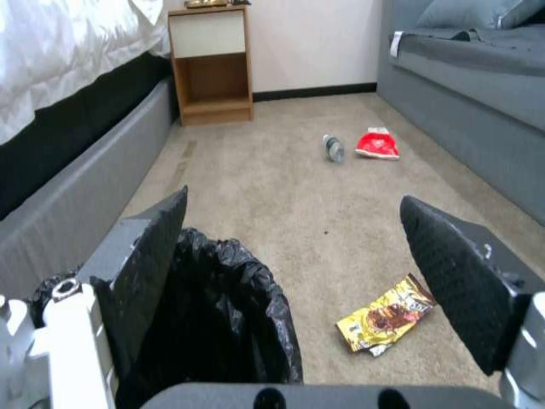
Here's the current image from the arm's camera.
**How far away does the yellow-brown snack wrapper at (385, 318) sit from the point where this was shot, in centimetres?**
About 55.0 centimetres

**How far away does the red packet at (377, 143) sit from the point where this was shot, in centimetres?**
About 110.8 centimetres

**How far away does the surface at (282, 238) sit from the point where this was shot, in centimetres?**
About 77.3 centimetres

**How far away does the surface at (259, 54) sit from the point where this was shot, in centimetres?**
About 175.0 centimetres

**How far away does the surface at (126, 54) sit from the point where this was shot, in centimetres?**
About 100.8 centimetres

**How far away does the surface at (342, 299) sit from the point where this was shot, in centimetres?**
About 60.4 centimetres

